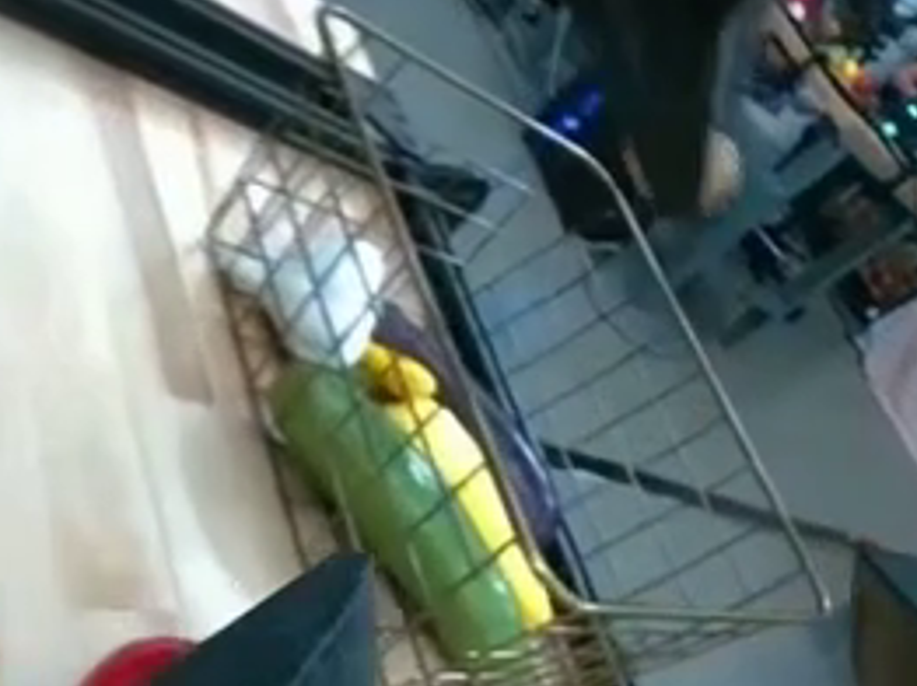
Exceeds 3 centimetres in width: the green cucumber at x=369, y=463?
Yes.
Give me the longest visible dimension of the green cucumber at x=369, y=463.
About 14.7 centimetres.
